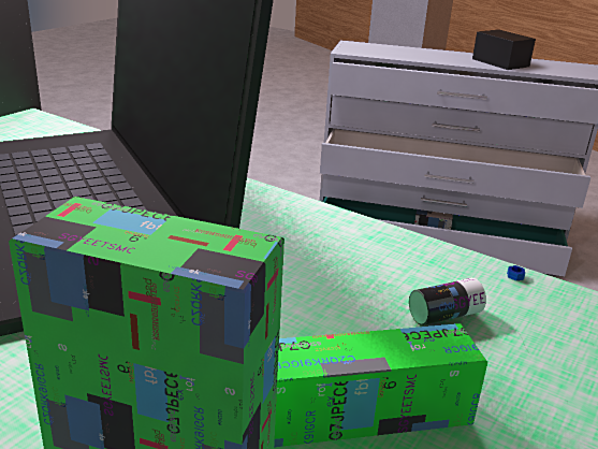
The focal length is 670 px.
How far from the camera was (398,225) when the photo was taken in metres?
2.285

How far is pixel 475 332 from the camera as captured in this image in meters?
0.482

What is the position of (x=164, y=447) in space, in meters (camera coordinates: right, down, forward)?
(-0.049, 0.082, 0.247)

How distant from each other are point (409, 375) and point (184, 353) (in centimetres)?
18.0

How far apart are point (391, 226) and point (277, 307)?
1.283ft

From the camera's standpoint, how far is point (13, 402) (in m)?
0.393

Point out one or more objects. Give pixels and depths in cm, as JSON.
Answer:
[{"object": "battery", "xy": [447, 301], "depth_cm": 47.8}, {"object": "laptop", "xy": [145, 154], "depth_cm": 66.6}]

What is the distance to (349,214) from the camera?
64.3cm

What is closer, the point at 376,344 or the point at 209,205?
the point at 376,344

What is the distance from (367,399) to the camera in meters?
0.370

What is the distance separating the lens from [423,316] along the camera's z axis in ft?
1.570

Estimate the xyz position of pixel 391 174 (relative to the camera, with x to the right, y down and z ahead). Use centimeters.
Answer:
(30.4, -16.4, 222.7)

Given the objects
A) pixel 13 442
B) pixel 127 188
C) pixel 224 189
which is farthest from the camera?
pixel 127 188

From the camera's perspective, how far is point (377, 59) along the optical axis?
223.7 cm

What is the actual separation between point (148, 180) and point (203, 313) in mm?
464

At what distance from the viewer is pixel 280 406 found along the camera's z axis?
36.0cm

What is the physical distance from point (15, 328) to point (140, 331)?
263 millimetres

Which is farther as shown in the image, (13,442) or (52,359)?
(13,442)
